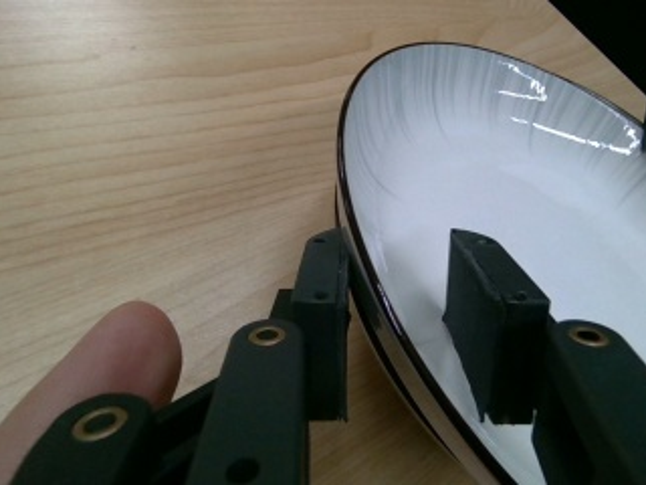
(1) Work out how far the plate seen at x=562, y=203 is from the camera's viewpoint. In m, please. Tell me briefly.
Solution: Looking through the camera, the plate seen at x=562, y=203 is about 0.181 m away.
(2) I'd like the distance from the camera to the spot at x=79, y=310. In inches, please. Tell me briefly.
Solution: From the lens, the spot at x=79, y=310 is about 4.9 in away.
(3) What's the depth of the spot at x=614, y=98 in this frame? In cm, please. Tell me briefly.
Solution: The distance between the lens and the spot at x=614, y=98 is 28.1 cm.
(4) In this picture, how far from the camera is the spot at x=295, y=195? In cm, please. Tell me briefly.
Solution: Seen from the camera, the spot at x=295, y=195 lies at a depth of 16.6 cm.
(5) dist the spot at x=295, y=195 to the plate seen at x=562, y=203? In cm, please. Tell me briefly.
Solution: Straight-line distance, the spot at x=295, y=195 to the plate seen at x=562, y=203: 11.4 cm.
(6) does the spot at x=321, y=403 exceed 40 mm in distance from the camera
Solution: yes
